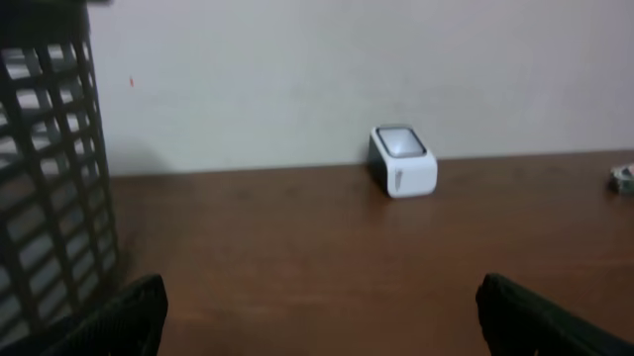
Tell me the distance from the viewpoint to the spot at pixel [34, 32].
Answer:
Around 20.3 cm.
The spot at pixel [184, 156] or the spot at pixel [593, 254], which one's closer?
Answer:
The spot at pixel [593, 254].
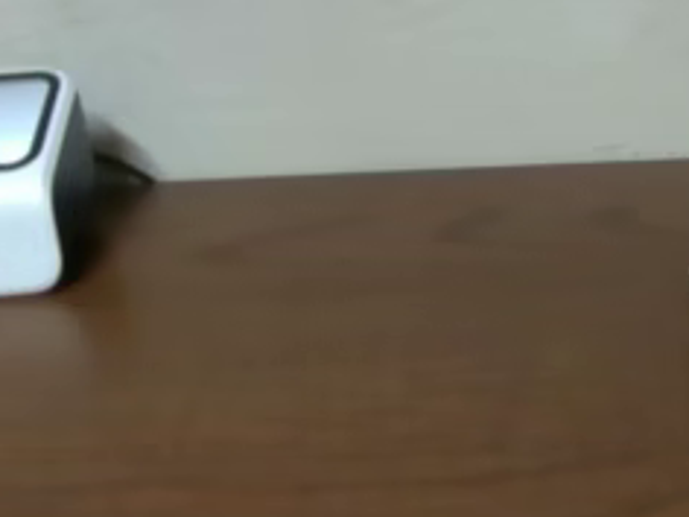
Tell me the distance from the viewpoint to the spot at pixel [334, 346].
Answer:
Around 44.7 cm.
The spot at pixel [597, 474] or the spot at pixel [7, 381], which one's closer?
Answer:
The spot at pixel [597, 474].
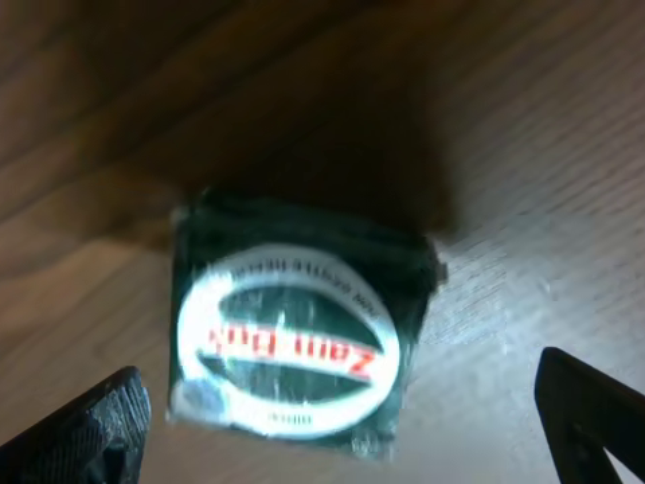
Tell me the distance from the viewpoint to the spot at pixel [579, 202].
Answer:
Around 11.6 cm.
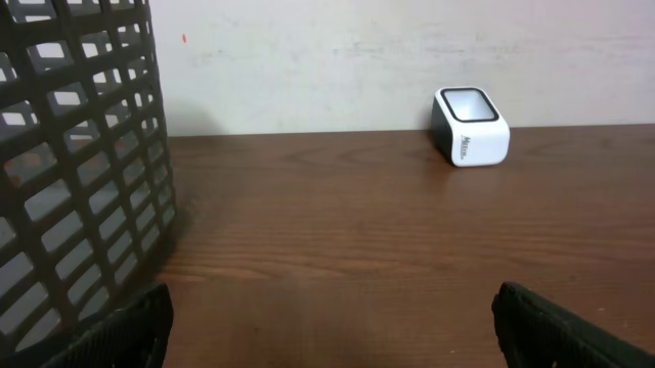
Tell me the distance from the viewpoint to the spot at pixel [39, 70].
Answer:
Around 17.4 cm.
